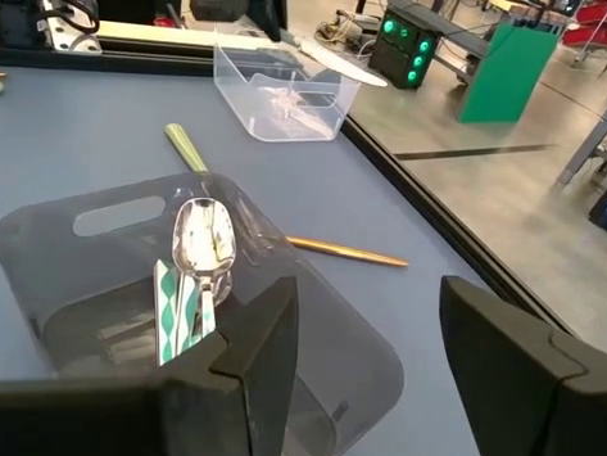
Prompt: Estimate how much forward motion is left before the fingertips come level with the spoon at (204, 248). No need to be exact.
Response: 15 centimeters in the pointing direction.

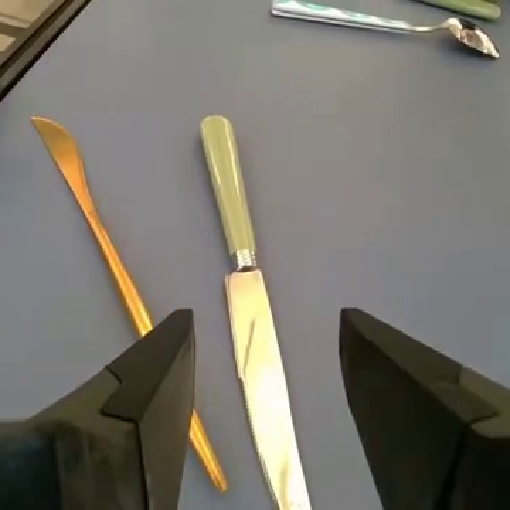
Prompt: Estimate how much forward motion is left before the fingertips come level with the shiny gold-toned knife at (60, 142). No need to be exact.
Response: 17 centimeters in the pointing direction.

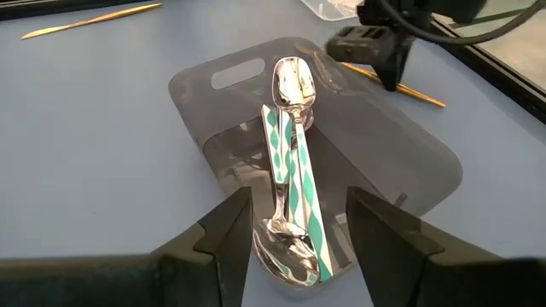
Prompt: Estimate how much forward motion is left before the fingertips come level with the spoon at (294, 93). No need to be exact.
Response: 16 centimeters in the pointing direction.

